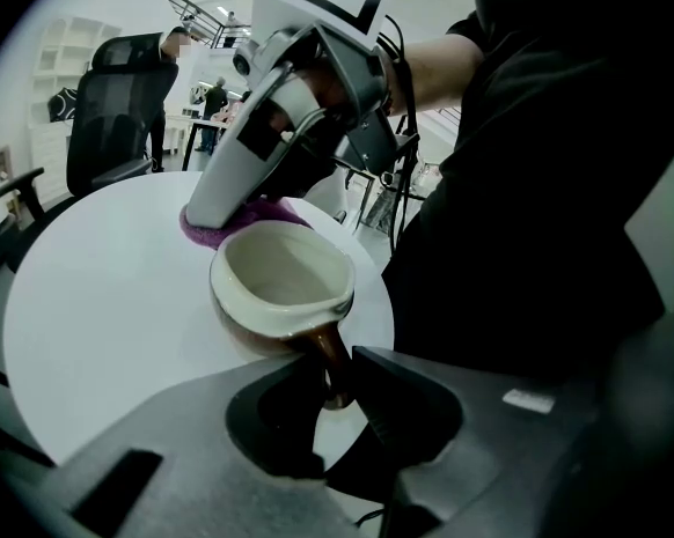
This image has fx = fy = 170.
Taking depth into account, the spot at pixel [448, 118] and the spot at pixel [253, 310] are 5052 millimetres apart.
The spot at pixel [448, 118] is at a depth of 2797 millimetres.
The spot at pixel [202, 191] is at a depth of 77 millimetres.
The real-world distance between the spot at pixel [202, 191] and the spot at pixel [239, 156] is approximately 29 millimetres.
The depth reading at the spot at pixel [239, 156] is 73 millimetres.
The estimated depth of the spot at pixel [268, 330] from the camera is 90 millimetres.
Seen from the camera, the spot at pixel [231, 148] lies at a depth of 68 millimetres.
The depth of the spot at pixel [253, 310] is 90 millimetres.
